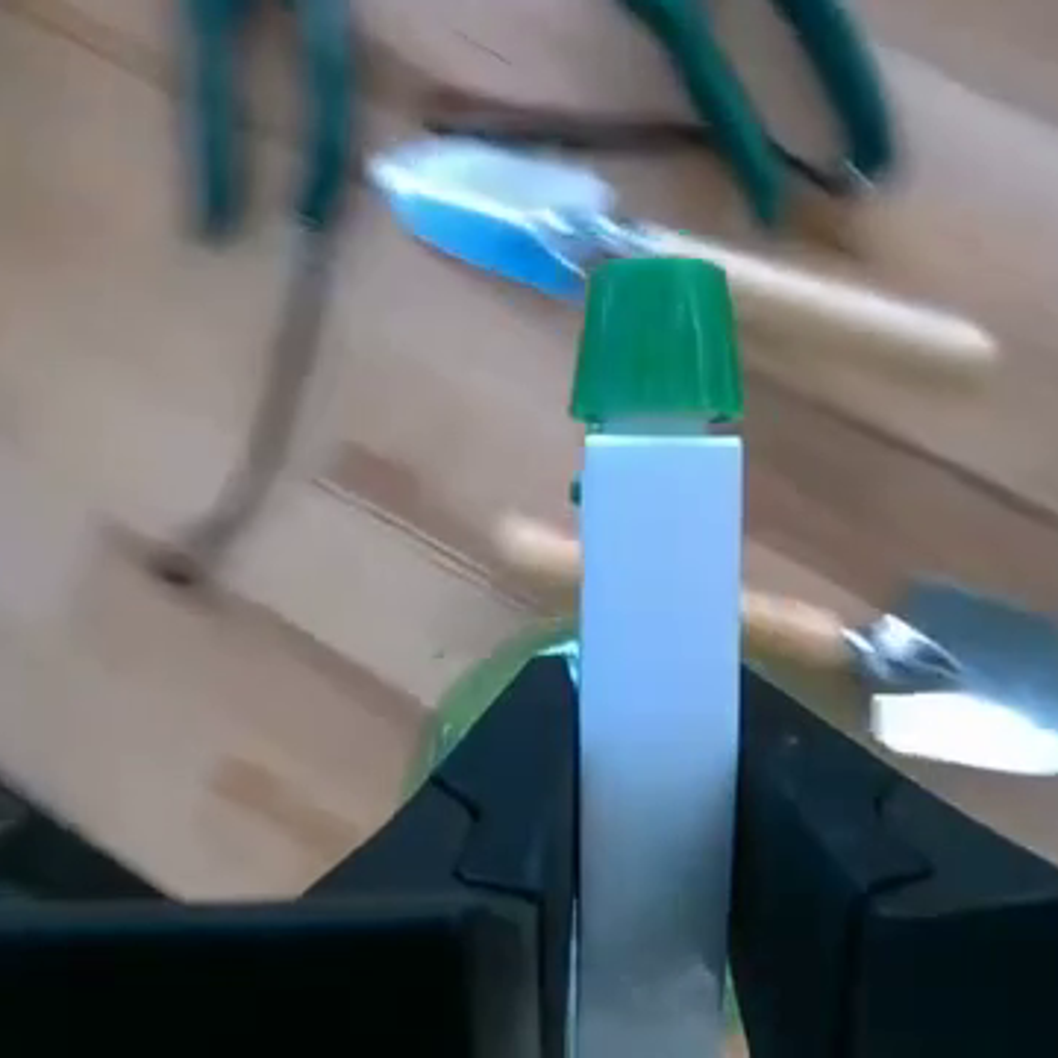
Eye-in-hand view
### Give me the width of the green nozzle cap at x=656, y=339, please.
about 1.5 cm

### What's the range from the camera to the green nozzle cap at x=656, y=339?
about 8.9 cm

